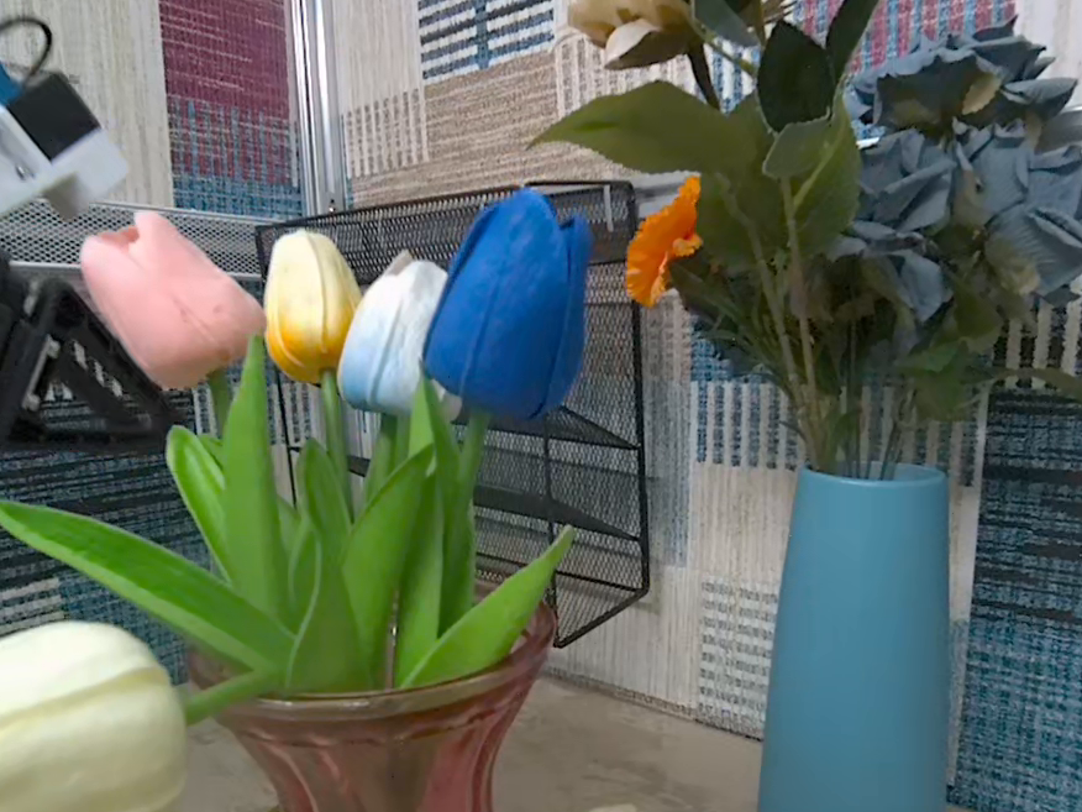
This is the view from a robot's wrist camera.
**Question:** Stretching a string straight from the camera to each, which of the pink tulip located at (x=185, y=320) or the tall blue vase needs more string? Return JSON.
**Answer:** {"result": "the tall blue vase"}

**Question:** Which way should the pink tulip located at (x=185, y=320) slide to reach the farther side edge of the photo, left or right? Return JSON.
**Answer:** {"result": "right"}

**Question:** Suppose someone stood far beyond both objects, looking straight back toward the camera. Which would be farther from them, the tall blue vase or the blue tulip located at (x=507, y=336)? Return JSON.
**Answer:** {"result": "the blue tulip"}

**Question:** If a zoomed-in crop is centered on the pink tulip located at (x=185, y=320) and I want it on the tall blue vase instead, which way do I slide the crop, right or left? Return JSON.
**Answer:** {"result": "right"}

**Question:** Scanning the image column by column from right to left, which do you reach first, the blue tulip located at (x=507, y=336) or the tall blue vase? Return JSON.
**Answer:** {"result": "the tall blue vase"}

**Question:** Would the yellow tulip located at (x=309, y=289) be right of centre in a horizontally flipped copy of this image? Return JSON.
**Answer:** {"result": "yes"}

